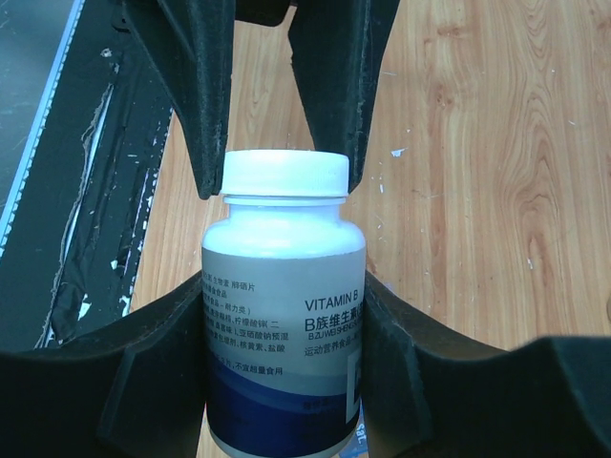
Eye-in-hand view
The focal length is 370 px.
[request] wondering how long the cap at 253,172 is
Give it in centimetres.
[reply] 3.5 cm.
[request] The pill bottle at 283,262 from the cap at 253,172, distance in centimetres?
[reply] 2.5 cm.
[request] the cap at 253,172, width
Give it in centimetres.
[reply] 1.2 cm.
